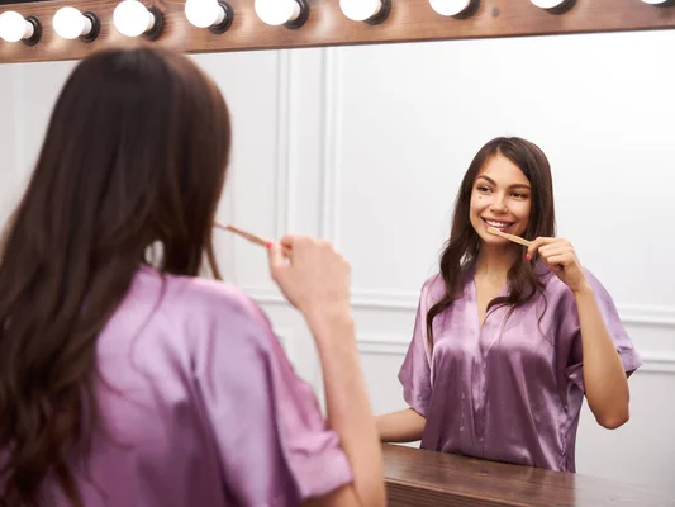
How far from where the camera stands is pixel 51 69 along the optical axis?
1.29 metres

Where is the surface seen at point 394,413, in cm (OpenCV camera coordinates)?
(7, 20, 106)

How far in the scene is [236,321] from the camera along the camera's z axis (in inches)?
20.3

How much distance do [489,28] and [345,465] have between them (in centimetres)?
64

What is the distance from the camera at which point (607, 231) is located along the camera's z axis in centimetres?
93

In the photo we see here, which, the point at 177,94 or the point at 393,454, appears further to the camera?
the point at 393,454

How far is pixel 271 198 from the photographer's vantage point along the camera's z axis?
111 centimetres

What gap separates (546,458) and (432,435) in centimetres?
14

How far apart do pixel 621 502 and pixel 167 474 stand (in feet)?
1.94

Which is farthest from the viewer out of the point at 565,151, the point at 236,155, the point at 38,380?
the point at 236,155

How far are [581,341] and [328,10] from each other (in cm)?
52

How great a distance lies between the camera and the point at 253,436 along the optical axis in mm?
518

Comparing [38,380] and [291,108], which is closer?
[38,380]

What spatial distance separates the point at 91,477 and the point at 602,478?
0.64 m

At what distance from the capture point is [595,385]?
95 centimetres

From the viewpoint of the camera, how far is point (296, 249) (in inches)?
24.2

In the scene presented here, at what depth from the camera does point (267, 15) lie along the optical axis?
44.2 inches

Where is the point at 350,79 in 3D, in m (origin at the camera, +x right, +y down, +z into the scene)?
(0.02, -0.21, 1.06)

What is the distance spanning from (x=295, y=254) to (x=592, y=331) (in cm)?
46

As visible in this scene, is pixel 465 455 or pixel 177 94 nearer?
pixel 177 94

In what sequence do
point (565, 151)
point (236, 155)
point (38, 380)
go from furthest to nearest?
point (236, 155) → point (565, 151) → point (38, 380)

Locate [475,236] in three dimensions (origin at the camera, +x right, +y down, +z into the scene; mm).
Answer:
(162, -20, 1016)

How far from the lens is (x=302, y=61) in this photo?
111 centimetres
